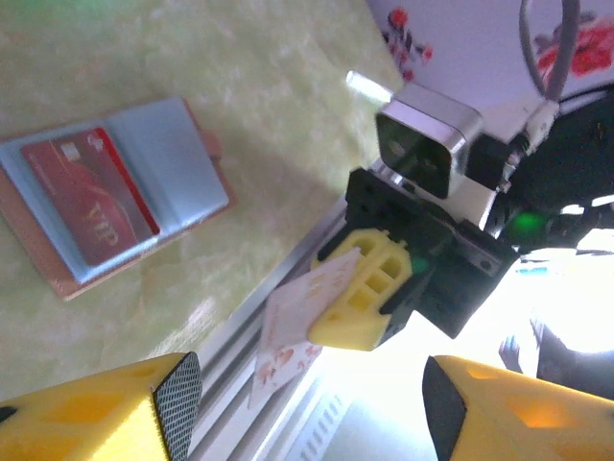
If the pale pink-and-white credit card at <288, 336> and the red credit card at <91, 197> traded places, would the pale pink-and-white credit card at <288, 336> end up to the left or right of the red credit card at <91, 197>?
Left.
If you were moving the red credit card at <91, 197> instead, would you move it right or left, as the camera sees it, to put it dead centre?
Right.
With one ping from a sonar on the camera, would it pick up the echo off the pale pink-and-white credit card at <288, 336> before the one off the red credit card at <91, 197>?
Yes.
